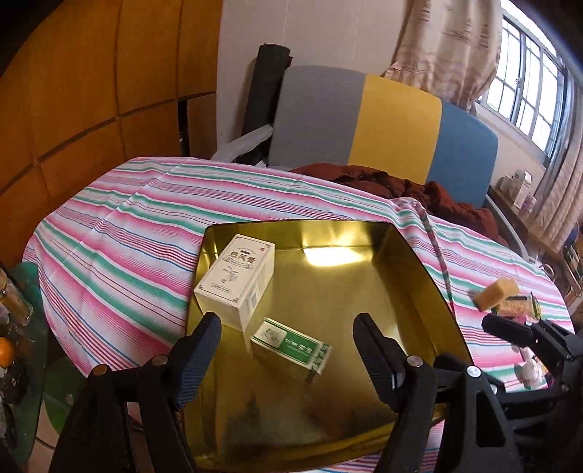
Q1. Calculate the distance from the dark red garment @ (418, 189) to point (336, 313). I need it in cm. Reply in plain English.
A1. Roughly 78.5 cm in a straight line.

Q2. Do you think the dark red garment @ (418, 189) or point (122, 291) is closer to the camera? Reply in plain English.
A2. That's point (122, 291).

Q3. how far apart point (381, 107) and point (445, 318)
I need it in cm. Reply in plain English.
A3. Around 93.5 cm.

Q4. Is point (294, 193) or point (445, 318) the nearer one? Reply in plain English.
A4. Point (445, 318) is closer.

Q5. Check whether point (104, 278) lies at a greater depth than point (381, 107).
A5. no

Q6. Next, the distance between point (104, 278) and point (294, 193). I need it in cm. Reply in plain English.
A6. My estimate is 39.1 cm.

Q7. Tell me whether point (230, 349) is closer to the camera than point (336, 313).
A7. yes

